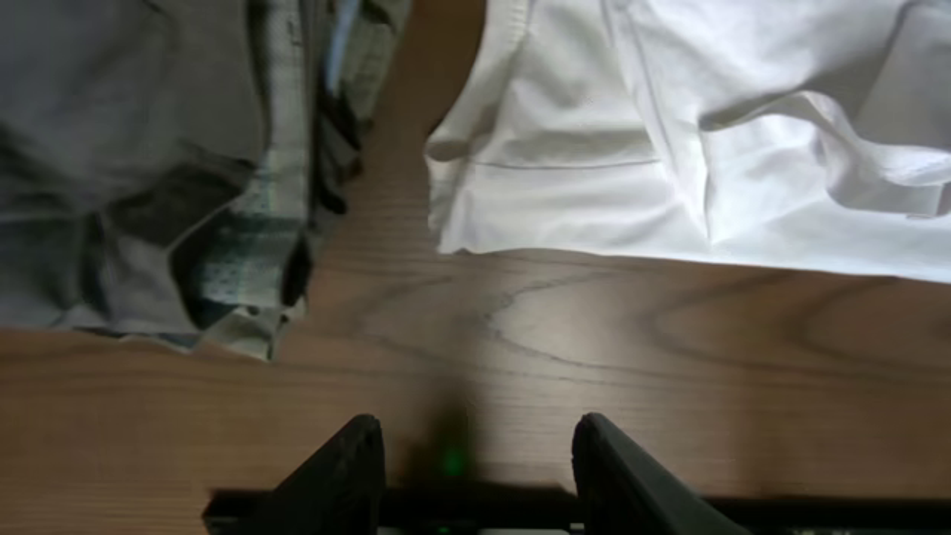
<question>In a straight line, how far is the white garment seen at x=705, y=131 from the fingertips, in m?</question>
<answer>Distance is 0.226 meters.</answer>
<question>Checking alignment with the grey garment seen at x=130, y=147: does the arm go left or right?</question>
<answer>Confirmed: left.</answer>
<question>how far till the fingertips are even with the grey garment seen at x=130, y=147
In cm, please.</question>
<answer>17.0 centimeters ahead.</answer>
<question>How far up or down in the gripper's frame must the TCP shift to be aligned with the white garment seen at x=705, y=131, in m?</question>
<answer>Go 0.025 meters up.</answer>
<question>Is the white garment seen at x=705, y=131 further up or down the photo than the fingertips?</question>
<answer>In the photo, the white garment seen at x=705, y=131 appears further up.</answer>
